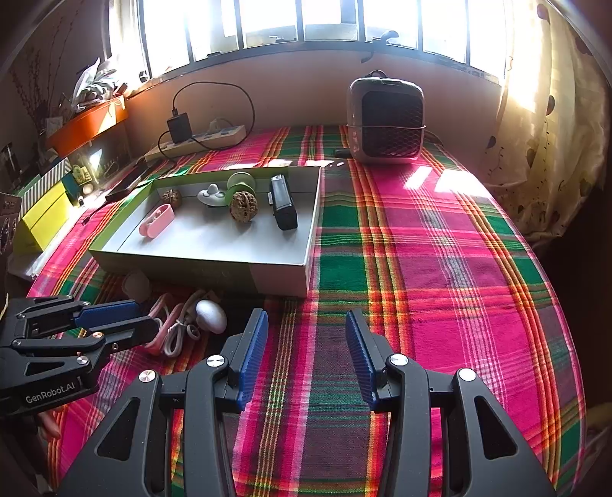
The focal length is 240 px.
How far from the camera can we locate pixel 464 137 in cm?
46.2

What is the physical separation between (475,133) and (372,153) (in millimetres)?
437

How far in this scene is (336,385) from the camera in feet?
0.412

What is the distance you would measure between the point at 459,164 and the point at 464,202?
16.0cm

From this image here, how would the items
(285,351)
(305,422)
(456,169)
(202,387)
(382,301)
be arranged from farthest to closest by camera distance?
(456,169)
(382,301)
(285,351)
(305,422)
(202,387)

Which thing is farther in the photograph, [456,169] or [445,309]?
[456,169]

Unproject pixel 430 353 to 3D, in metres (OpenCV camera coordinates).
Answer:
(0.084, 0.065, 0.131)

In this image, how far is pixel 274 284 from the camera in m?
0.162

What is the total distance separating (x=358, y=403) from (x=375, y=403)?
0.216 feet

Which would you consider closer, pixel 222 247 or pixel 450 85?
pixel 222 247

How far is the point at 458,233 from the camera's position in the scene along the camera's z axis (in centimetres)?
21.0

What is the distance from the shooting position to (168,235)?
0.235 metres

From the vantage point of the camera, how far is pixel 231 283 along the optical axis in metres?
0.169

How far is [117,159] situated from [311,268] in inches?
26.52

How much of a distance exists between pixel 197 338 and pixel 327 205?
0.184 m

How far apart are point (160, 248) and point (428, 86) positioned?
0.625 m

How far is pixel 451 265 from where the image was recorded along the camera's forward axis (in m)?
0.182

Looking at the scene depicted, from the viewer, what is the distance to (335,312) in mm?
162

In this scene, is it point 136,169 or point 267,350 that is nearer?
point 267,350

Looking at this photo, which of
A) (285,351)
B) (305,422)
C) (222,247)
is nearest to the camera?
(305,422)

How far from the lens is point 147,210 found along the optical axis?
0.892 ft

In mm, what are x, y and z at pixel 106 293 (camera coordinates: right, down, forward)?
(-211, 39, 183)

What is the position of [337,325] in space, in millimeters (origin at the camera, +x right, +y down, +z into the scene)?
(22, 47, 155)
